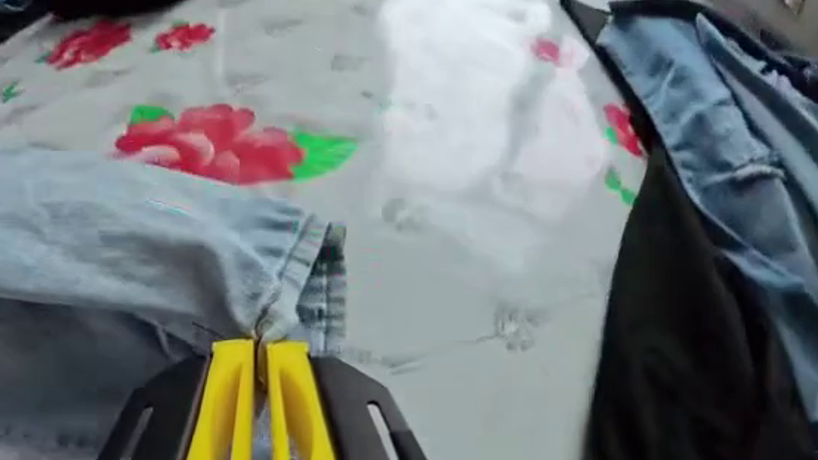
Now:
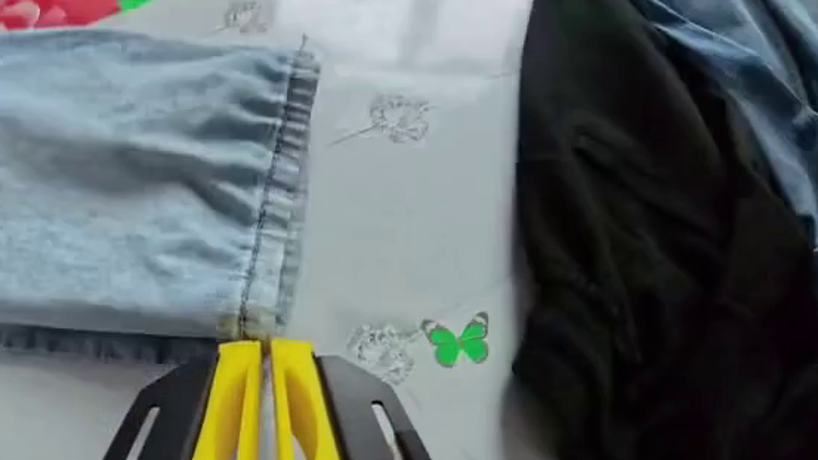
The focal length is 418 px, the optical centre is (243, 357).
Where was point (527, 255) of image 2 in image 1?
[592, 452]
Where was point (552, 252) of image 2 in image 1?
[613, 455]
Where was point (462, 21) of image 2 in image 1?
[567, 239]
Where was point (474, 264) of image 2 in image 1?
[553, 457]
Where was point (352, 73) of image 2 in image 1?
[482, 282]
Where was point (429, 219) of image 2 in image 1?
[525, 418]
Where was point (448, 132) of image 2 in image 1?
[548, 345]
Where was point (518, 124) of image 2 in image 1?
[599, 340]
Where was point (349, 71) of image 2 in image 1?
[480, 281]
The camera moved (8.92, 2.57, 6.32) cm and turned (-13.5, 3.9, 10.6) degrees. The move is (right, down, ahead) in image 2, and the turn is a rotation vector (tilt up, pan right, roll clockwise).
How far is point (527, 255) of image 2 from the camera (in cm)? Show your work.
Same point in image 1: (592, 452)
Lens distortion: too large to triangulate
Estimated depth ≈ 23.3 cm
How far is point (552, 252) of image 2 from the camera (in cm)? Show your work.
Same point in image 1: (613, 455)
Lens distortion: too large to triangulate
Estimated depth ≈ 20.4 cm
